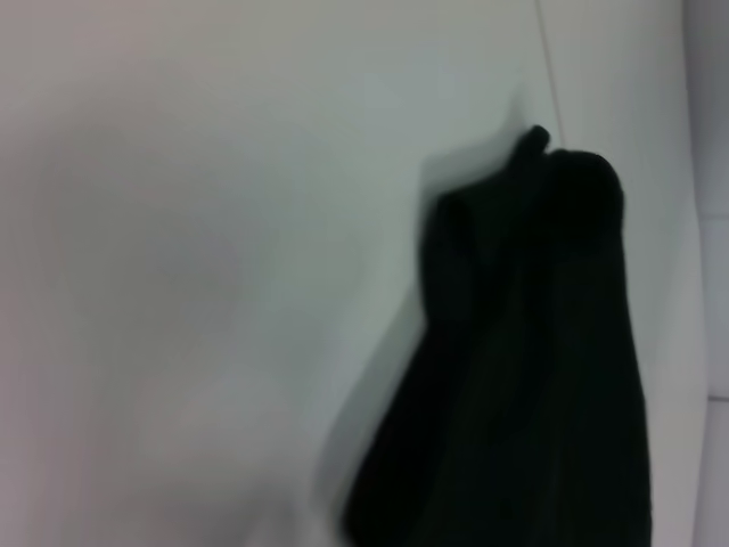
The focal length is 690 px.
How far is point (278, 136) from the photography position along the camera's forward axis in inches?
7.12

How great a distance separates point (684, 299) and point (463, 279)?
71.7 cm

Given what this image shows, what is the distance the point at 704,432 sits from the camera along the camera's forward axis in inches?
44.59

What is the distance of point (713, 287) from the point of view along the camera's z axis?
3.482ft

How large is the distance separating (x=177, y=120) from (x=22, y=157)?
0.125 ft

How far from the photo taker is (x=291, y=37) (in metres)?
0.18

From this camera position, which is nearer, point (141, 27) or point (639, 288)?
point (141, 27)

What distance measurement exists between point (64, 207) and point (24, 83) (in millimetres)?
22

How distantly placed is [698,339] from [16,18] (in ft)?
3.56

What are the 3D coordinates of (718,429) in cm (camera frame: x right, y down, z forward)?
(58.4, 24.5, 113.2)

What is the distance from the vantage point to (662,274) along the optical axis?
0.73 metres

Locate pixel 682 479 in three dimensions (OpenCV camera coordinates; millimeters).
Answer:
(422, 261, 907)

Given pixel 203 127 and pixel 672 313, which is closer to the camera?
pixel 203 127

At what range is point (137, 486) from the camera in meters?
0.14

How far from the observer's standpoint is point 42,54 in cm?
12.4

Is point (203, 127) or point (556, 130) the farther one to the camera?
point (556, 130)

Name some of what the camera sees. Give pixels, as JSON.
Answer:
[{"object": "shirt", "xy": [524, 365]}]

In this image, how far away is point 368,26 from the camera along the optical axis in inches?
8.67
